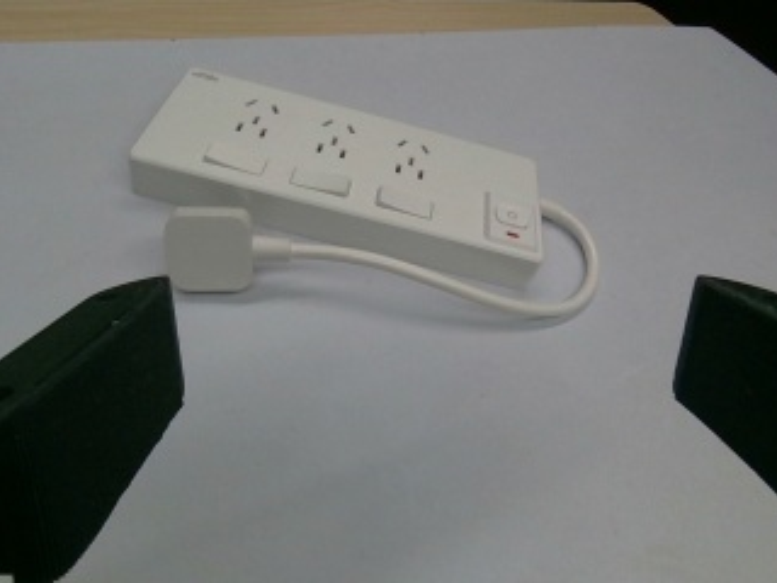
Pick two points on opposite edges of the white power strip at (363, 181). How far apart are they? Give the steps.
True span ≈ 21.0 cm
Endpoints: (150, 127), (541, 226)
Apparent span = √((541 - 150)² + (226 - 127)²) = 403 px
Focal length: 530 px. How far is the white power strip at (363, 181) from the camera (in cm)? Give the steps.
Distance from the camera = focal length · true span / apparent span = 530 · 21.0 / 403 = 27.6 cm
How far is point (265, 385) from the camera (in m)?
0.224
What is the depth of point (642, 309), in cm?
30.1
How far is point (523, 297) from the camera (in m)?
0.287
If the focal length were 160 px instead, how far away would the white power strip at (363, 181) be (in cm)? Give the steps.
Distance from the camera = focal length · true span / apparent span = 160 · 21.0 / 403 = 8.3 cm
